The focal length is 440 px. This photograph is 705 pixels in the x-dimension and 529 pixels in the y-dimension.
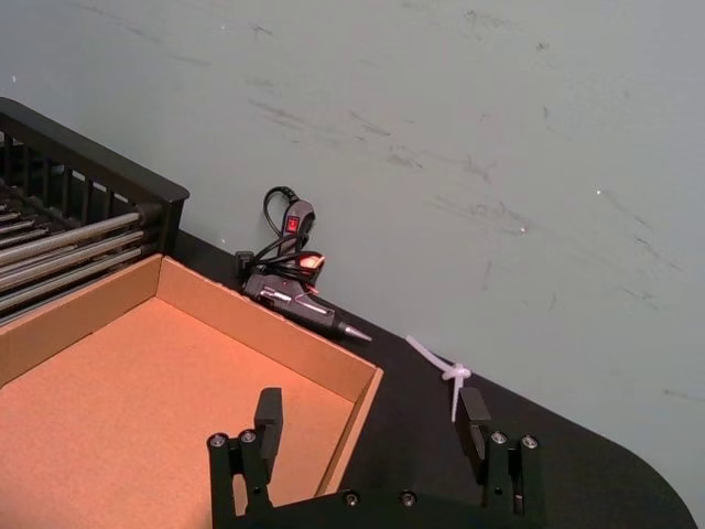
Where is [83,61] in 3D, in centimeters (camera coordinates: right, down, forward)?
(-28.2, -21.8, 44.5)

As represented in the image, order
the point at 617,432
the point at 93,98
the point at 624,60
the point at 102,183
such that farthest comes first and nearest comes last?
the point at 93,98 > the point at 617,432 > the point at 102,183 > the point at 624,60

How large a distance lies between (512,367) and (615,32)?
285 mm

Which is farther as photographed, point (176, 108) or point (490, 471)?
point (176, 108)

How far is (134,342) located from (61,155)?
172mm

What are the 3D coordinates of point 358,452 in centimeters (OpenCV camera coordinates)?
(0.2, 12.7, 30.2)

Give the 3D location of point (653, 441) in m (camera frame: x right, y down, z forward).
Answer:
(0.278, 0.159, 0.400)

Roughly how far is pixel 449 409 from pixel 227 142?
1.064 feet

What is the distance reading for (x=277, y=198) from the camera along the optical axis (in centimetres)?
42.7

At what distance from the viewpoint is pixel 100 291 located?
296mm

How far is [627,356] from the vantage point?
0.379 meters

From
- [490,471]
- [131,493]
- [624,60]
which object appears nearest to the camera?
[490,471]

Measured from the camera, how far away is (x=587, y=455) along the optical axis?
1.258ft

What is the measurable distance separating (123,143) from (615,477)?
1.895ft

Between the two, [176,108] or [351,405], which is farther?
[176,108]

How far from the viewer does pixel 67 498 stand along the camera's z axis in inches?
8.35

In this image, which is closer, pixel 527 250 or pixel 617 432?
pixel 527 250

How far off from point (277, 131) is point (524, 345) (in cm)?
30.5

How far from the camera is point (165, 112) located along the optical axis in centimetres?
43.4

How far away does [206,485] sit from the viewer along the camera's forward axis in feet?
0.796

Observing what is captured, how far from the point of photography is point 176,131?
43.7cm

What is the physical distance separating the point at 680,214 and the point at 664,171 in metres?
0.036

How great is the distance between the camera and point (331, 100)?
0.378 meters
